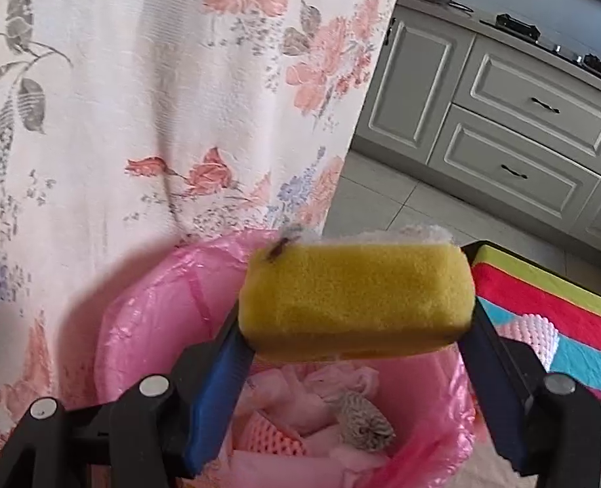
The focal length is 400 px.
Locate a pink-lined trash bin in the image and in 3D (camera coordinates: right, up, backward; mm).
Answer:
(130, 340), at (-114, -65, -249)

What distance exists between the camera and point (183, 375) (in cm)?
8.4

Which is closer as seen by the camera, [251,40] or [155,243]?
[251,40]

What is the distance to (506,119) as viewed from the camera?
57.18 inches

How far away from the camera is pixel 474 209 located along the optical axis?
1742 millimetres

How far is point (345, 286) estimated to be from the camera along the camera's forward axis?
0.097 metres

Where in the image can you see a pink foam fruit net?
[534,332]

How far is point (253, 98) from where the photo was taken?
279mm

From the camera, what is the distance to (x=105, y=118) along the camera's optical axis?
0.703 feet

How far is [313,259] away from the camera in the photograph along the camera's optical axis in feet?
0.331

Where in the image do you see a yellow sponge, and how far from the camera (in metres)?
(353, 300), 0.095 metres

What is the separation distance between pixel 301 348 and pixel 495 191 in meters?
1.777

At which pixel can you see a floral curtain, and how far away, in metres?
(97, 37), 0.177 metres

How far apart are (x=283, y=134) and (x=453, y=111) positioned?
1397 mm

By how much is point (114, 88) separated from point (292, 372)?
0.313 m

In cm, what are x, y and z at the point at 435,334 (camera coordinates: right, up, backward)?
(3.2, -2.3, -9.4)

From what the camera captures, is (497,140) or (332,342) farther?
(497,140)

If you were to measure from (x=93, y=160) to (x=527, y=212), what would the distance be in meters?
1.786

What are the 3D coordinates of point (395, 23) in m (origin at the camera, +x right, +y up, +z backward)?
(0.377, 0.917, -1.478)

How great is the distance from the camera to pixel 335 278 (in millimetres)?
98

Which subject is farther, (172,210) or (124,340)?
(172,210)
